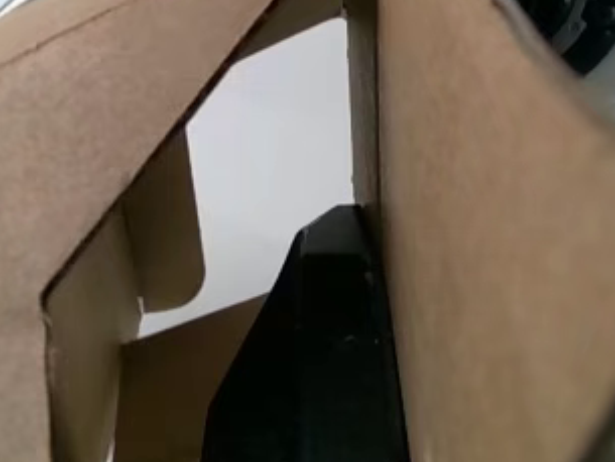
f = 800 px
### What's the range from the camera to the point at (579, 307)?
4.3cm

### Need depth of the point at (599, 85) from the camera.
23.9cm

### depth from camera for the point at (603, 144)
4.1cm

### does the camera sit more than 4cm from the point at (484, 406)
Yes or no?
yes

